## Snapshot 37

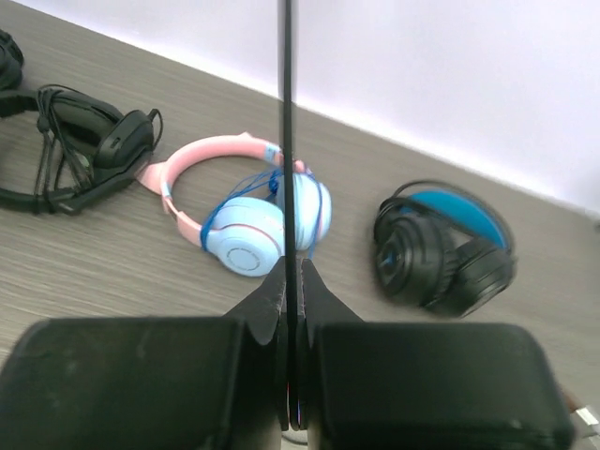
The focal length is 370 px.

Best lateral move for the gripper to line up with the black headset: left.
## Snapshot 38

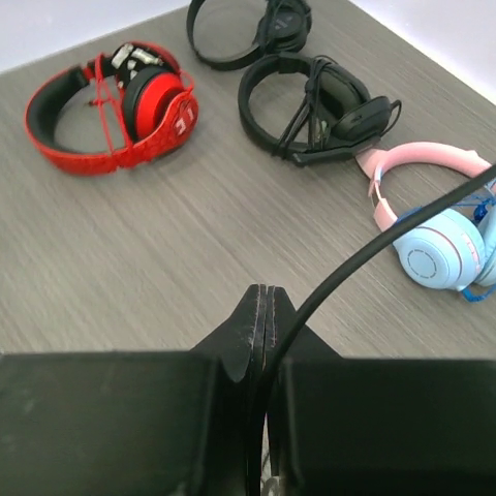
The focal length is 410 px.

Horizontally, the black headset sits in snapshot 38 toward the right.
